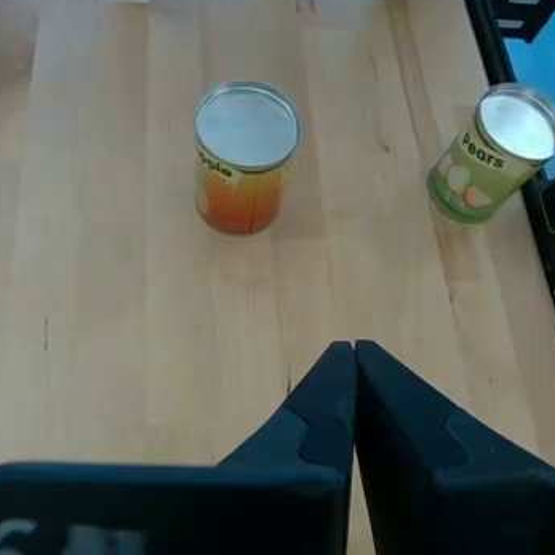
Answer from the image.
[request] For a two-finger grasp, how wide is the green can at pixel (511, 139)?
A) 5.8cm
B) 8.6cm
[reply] A) 5.8cm
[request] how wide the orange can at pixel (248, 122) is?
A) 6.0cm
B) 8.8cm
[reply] A) 6.0cm
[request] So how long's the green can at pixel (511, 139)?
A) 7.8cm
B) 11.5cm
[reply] B) 11.5cm
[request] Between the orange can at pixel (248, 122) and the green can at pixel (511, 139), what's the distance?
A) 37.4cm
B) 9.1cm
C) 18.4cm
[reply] C) 18.4cm
